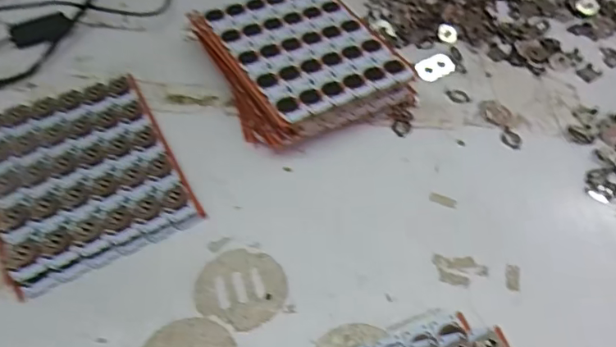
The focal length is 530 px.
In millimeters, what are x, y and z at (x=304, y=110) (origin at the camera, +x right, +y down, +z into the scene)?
(-2, -43, 364)

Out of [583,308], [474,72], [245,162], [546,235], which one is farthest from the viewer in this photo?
[474,72]

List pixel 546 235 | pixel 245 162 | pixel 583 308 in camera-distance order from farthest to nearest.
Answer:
pixel 245 162 → pixel 546 235 → pixel 583 308

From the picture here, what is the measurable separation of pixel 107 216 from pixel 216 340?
10.7cm

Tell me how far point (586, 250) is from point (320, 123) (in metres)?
0.201

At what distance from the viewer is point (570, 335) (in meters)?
0.300

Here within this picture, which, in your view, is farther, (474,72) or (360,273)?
(474,72)

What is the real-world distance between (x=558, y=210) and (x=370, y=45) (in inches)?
7.41

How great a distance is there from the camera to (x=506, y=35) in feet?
1.612

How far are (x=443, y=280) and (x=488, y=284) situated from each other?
0.094ft

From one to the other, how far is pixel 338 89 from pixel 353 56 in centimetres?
4.4

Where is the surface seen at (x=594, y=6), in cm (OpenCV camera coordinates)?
(28.5, -16.6, 51.4)

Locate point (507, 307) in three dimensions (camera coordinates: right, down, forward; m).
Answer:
(0.122, 0.082, 0.312)

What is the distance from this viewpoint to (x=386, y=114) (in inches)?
16.51

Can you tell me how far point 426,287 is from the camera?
0.321 meters

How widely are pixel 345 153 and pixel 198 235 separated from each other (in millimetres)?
124

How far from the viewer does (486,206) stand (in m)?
0.363

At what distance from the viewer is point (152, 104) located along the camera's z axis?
42.1 cm

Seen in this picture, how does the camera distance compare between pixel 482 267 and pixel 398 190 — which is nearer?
pixel 482 267

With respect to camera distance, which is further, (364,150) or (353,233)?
(364,150)

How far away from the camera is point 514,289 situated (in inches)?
12.61

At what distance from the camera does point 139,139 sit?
0.386 metres

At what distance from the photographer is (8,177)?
35.9 cm
